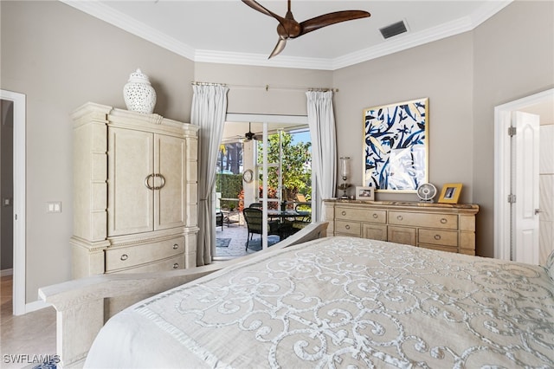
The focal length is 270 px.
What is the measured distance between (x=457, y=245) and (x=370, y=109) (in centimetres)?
209

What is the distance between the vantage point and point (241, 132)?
162 inches

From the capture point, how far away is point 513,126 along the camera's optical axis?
2701 millimetres

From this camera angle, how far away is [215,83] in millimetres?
3910

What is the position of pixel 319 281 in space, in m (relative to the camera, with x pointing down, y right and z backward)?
(0.35, 0.16, -0.97)

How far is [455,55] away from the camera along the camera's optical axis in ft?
10.6

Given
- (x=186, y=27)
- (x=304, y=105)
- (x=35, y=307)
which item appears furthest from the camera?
(x=304, y=105)

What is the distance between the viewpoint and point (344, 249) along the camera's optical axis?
1.47 m

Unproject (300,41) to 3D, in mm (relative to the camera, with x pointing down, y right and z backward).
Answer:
(-1933, 321, -3588)

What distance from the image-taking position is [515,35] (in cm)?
260

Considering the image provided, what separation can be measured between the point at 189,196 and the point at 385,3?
308 centimetres

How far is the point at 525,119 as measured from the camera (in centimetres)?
272

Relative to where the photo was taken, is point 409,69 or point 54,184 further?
point 409,69

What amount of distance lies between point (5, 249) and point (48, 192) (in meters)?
2.14

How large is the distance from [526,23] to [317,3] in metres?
2.00

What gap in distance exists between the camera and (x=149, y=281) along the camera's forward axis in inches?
38.6

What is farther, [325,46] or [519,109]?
[325,46]

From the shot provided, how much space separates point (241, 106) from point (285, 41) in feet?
5.97

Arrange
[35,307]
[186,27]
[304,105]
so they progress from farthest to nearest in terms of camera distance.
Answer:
1. [304,105]
2. [186,27]
3. [35,307]

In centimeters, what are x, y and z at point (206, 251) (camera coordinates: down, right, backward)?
(96, -101, -382)

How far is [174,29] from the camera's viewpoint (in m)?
3.39

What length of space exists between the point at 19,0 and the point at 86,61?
637mm
